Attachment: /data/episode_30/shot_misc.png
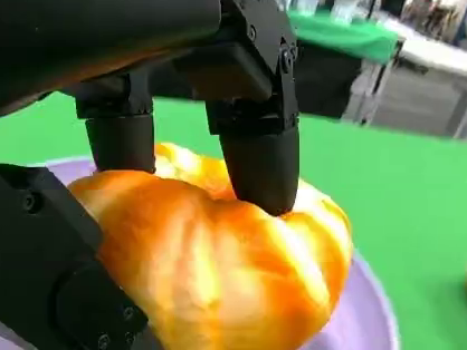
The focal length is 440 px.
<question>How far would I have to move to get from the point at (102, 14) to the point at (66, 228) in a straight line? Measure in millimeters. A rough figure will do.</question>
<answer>43 millimetres</answer>
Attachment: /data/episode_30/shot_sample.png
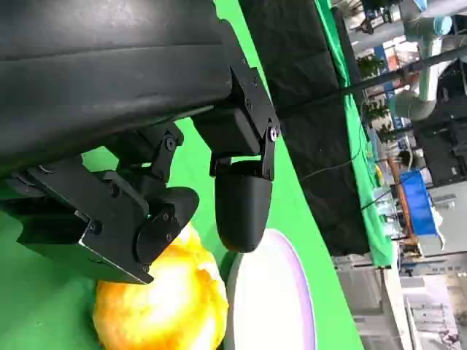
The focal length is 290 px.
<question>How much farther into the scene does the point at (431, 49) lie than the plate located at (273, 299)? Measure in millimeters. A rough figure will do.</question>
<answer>987 millimetres</answer>
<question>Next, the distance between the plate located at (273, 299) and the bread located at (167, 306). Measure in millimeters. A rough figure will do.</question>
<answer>231 millimetres</answer>
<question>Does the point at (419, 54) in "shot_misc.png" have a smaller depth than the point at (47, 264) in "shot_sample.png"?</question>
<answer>nope</answer>
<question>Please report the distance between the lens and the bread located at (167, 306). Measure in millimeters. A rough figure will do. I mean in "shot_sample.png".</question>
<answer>139 millimetres</answer>
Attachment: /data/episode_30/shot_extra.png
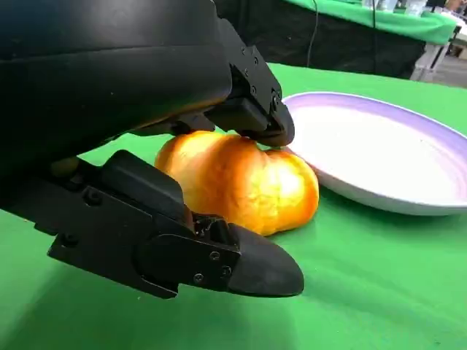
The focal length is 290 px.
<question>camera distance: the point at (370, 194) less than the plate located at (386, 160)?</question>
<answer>yep</answer>
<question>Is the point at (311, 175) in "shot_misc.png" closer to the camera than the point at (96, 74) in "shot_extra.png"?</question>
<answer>nope</answer>
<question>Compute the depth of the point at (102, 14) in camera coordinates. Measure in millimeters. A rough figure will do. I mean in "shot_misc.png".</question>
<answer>66 millimetres</answer>
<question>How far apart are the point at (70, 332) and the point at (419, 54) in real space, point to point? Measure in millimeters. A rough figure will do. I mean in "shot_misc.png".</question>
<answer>1187 millimetres</answer>
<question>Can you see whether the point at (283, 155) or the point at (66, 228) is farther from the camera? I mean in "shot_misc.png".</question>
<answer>the point at (283, 155)</answer>
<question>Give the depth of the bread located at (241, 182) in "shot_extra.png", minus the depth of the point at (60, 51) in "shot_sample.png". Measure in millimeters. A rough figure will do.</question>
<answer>91 millimetres</answer>
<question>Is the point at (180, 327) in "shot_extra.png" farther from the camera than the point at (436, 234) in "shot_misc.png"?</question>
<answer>nope</answer>
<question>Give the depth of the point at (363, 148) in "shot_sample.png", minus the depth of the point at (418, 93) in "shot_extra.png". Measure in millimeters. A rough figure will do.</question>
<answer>533 millimetres</answer>
